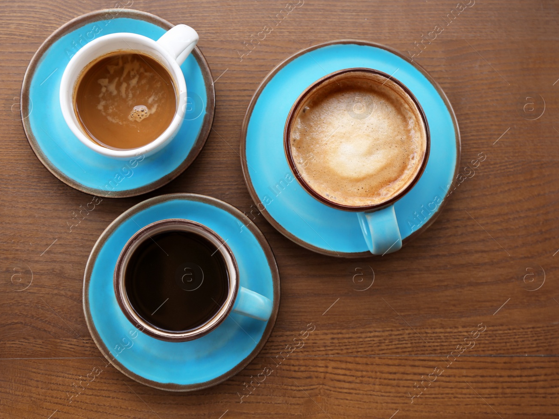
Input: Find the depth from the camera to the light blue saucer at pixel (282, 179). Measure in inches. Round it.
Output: 16 inches.
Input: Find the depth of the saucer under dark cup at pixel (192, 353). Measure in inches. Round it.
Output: 15 inches.
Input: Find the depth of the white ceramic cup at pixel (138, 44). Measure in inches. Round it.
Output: 15 inches.
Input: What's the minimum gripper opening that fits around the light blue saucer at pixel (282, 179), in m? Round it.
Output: 0.15 meters.
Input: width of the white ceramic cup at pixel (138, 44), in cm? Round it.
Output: 8 centimeters.
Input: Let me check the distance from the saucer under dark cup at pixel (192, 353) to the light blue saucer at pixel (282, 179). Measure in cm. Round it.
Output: 14 centimeters.
